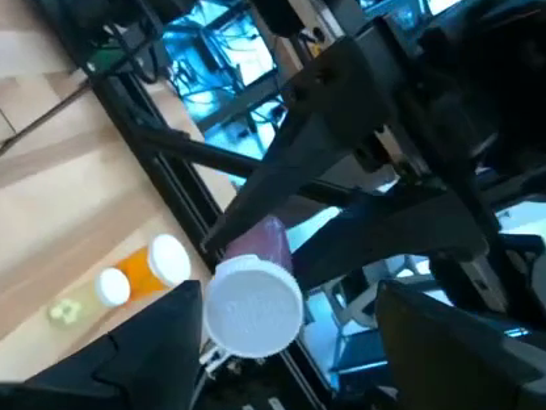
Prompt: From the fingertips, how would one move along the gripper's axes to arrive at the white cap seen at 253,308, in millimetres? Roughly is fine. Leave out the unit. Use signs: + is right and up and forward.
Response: [-9, -1, -1]

